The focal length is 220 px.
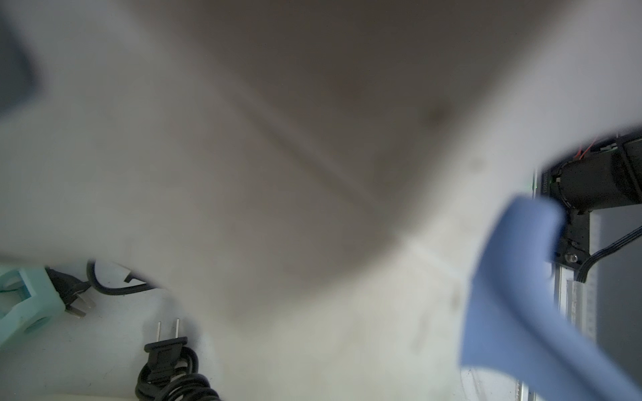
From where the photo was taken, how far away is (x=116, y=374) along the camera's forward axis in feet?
0.578

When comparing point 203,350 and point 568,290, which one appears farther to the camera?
point 568,290

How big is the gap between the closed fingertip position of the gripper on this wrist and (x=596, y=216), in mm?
412

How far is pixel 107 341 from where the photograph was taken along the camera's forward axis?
178 mm

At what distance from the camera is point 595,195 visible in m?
0.277

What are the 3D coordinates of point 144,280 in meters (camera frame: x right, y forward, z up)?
(-0.155, 0.186, -0.061)

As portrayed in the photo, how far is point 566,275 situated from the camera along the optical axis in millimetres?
285

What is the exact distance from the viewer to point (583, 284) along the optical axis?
287 millimetres

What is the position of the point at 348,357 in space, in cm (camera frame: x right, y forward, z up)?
(1.3, 18.1, -11.8)

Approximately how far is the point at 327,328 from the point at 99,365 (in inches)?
7.06

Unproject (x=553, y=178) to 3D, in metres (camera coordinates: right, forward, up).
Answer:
(0.296, 0.299, 0.028)

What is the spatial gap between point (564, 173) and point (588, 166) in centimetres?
2.3

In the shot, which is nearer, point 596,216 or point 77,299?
point 77,299

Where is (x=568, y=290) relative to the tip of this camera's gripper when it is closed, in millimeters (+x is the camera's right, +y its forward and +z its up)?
(298, 187, -55)

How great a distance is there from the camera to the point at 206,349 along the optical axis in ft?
0.628

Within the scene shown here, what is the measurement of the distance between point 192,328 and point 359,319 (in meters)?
0.143

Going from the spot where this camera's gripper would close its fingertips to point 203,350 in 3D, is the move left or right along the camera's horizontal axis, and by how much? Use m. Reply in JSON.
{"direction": "left", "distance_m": 0.109}

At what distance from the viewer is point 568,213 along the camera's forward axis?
0.295 metres

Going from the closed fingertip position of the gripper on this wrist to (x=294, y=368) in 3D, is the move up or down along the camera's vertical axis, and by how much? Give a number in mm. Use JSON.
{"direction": "down", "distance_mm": 72}

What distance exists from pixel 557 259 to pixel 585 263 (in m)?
0.043

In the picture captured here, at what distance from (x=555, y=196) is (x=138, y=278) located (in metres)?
0.473

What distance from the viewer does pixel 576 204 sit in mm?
294

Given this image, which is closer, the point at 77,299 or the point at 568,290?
the point at 77,299

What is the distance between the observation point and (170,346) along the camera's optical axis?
17.3cm

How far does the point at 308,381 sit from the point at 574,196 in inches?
15.65
